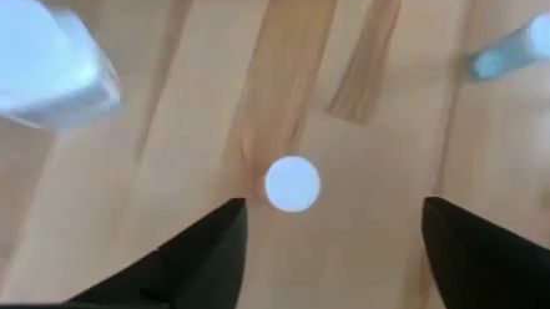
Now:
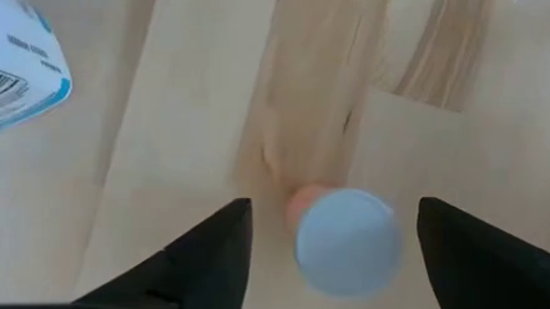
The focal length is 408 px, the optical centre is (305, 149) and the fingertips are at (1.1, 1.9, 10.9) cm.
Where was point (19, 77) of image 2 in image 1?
[108, 92]
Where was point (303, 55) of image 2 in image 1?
[268, 85]
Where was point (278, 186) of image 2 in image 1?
[251, 168]
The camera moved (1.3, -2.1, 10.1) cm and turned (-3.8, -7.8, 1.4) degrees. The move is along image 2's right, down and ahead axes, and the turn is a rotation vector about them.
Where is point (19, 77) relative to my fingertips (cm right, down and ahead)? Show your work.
Same point in image 1: (108, 92)
Lens distortion: small
Without the rotation = (108, 92) rotated by (3.8, 7.8, -1.4) degrees = (169, 72)
Disparity in x = 169 - 19 = 150 px
Pixels from centre = 169 - 305 = -136 px
Depth = (focal length × move right - pixels from centre × move ahead) / disparity = (408 × 1.3 - (-136) × 10.1) / 150 = (530.4 - (-1373.6)) / 150 = 1904 / 150 = 12.7 cm
Right of the camera = (x - centre x) × depth / focal length = (19 - 305) × 12.7 / 408 = -8.9 cm
Down from the camera = (y - centre y) × depth / focal length = (77 - 149) × 12.7 / 408 = -2.2 cm
From the fingertips = (right, down, depth) - fingertips = (-8.9, -2.2, 12.7) - (1.1, 1.9, 10.9) = (-10.0, -4.1, 1.8) cm
Between the fingers? no
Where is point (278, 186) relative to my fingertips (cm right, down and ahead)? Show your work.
Same point in image 1: (251, 168)
Lens distortion: small
Without the rotation = (251, 168) rotated by (3.8, 7.8, -1.4) degrees = (307, 141)
Disparity in y = 141 - 186 = -45 px
Pixels from centre = 141 - 149 = -8 px
Depth = (focal length × move down - pixels from centre × move ahead) / disparity = (408 × (-2.1) - (-8) × 10.1) / (-45) = (-856.8 - (-80.8)) / (-45) = -776 / (-45) = 17.2 cm
Right of the camera = (x - centre x) × depth / focal length = (278 - 305) × 17.2 / 408 = -1.1 cm
Down from the camera = (y - centre y) × depth / focal length = (186 - 149) × 17.2 / 408 = 1.6 cm
From the fingertips = (right, down, depth) - fingertips = (-1.1, 1.6, 17.2) - (1.1, 1.9, 10.9) = (-2.2, -0.3, 6.3) cm
Between the fingers? no
